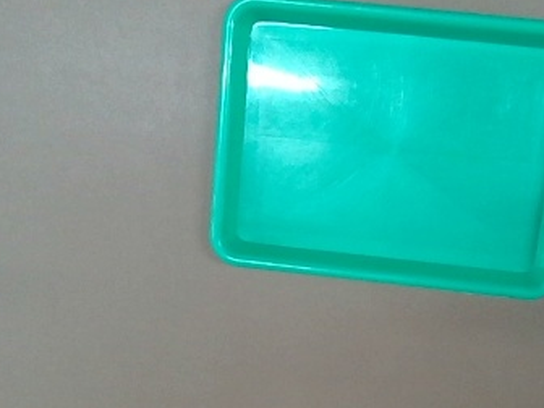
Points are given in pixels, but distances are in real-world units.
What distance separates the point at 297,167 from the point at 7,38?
0.31 metres

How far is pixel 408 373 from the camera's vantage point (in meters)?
0.62

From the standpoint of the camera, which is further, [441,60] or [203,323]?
[203,323]

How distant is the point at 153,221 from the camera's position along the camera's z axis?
25.34 inches

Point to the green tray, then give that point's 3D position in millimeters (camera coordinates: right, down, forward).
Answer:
(402, 144), at (125, -56, 594)

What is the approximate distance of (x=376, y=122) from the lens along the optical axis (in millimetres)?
596

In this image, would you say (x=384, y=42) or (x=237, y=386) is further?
(x=237, y=386)

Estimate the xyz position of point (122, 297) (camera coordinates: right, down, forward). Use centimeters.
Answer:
(-15.2, 9.6, 65.9)

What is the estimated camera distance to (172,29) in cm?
61.8

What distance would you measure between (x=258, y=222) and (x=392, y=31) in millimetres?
222

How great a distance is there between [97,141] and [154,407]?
0.920ft

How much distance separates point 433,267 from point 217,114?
251mm

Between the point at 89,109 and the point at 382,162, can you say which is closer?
the point at 382,162

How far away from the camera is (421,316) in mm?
609

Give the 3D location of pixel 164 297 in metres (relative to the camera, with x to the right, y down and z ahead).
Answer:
(-0.108, 0.096, 0.651)

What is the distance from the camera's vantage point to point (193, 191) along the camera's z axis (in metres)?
0.63

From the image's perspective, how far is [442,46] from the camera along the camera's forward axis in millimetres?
577

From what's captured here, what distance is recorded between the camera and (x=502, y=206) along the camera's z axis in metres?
0.58
